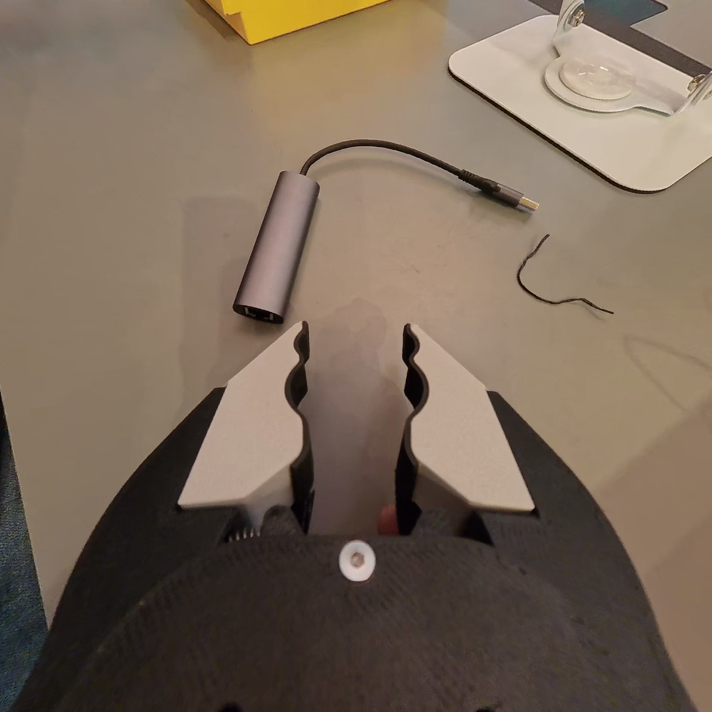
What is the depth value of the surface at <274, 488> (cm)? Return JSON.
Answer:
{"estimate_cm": 6.6}
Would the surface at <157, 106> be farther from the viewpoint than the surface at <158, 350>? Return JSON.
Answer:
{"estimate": true}
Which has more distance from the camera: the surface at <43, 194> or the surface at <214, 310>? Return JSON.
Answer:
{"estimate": "surface at <43, 194>"}
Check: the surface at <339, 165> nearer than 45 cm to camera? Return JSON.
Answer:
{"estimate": true}
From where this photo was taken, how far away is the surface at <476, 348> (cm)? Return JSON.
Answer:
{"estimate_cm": 17.5}
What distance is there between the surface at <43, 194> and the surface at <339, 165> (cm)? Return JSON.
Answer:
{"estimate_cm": 22.1}
